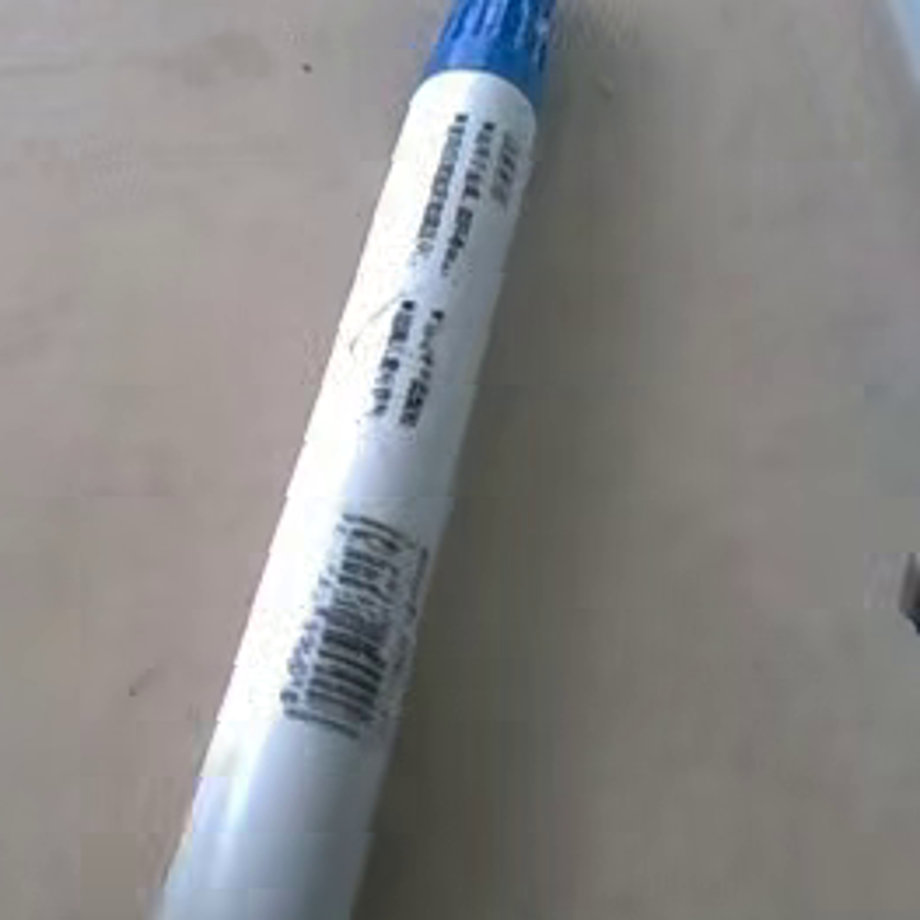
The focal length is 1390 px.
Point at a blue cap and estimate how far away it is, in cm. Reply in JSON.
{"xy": [501, 12], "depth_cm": 14.7}
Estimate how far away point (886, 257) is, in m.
0.147
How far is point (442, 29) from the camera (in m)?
0.151
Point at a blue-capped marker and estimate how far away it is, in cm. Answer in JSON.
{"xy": [260, 883], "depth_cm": 9.9}
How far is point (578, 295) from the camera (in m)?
0.143
